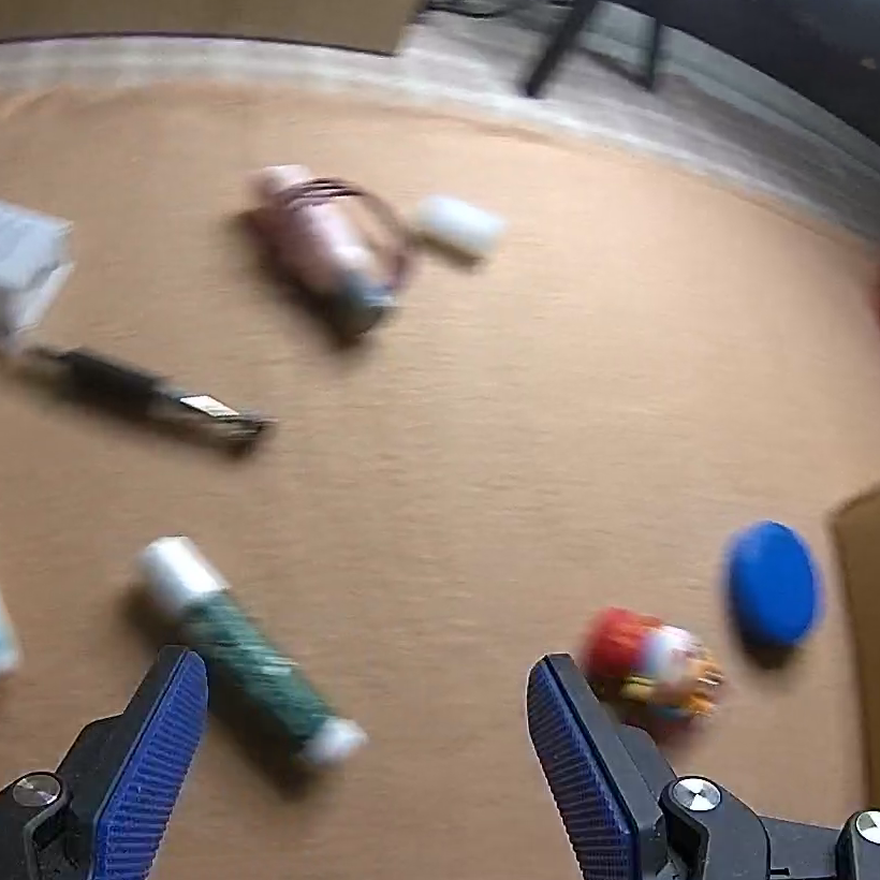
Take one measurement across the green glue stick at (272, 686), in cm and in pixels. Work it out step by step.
True size ≈ 7.7 cm
Opposite edges: (146, 548), (341, 762)
Size in the image = sqrt((341 - 146)^2 + (762 - 548)^2) = 290 px
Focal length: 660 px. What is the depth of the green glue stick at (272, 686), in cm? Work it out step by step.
Depth = focal length * true size / size in the image = 660 * 7.7 / 290 = 17.5 cm
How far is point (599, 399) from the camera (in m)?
0.25
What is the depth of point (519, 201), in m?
0.29
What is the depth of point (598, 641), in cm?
20.2
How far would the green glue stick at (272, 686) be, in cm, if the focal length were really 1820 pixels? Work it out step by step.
Depth = focal length * true size / size in the image = 1820 * 7.7 / 290 = 48.3 cm
